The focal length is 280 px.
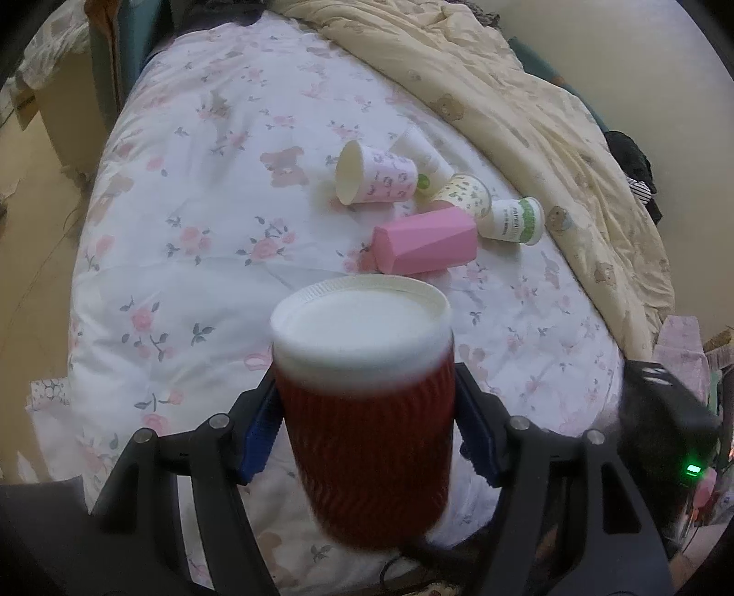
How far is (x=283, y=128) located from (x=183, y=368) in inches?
11.54

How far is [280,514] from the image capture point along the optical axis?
16.1 cm

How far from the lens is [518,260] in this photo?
378mm

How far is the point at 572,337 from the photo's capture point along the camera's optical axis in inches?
14.32

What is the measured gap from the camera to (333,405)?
0.241ft

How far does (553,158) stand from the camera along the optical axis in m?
0.50

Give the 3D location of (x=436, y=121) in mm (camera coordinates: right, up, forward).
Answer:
(122, 313, 435)

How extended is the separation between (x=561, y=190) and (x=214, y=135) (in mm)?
566

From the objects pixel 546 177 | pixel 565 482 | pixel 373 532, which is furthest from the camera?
pixel 546 177

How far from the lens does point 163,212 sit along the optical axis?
20.4 centimetres

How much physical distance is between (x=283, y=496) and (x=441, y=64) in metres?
0.69

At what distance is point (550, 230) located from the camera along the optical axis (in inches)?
17.02

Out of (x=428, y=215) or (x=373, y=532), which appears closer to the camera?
(x=373, y=532)

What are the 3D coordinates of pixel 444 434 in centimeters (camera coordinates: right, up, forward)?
(2.6, -4.8, 8.6)

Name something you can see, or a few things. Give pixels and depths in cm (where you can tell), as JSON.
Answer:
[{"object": "floral white quilt", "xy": [220, 257], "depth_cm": 22.1}, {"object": "white lid", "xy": [362, 326]}, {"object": "cream blanket", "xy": [527, 101], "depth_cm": 58.7}, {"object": "red ribbed paper cup", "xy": [371, 440], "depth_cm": 7.5}]

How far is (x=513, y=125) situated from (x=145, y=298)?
0.63 meters

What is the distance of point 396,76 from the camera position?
1.417 feet

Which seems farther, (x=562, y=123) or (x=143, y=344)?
(x=562, y=123)
